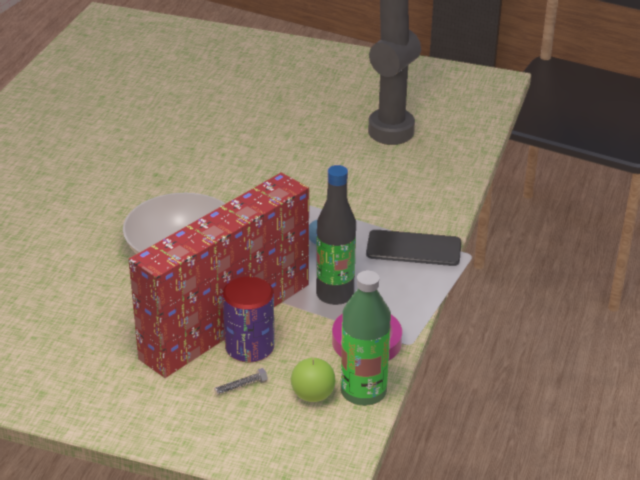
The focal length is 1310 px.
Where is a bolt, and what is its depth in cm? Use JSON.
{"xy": [243, 381], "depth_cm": 187.9}
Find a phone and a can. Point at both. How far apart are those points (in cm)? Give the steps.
Phone: pixel (414, 247), depth ≈ 214.4 cm
Can: pixel (248, 319), depth ≈ 187.7 cm
Gap in the image plane ≈ 27.6 cm
Depth gap = 214.4 − 187.7 = 26.7 cm
Distance = √(gap in the image plane² + depth gap²) = √(27.6² + 26.7²) = 38.4 cm
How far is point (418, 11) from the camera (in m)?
4.433
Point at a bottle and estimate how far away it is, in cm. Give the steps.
Position in the image: (365, 343)
Opposite edges: (342, 337), (389, 339)
Size in the image = √((389 − 342)² + (339 − 337)²) = 47 px
Actual size ≈ 6.5 cm
Distance from the camera = focal length × actual size ÷ size in the image = 1310 × 6.5 ÷ 47 = 181.2 cm
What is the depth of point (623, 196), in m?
3.855
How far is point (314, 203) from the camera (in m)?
2.257
